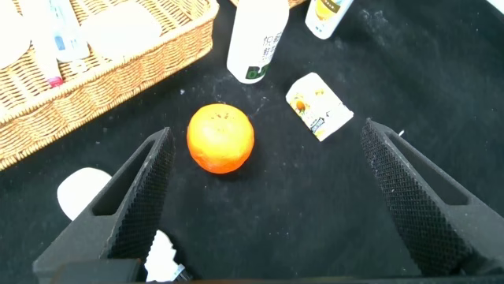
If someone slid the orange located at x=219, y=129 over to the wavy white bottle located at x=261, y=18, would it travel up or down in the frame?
up

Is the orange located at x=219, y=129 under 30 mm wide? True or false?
False.

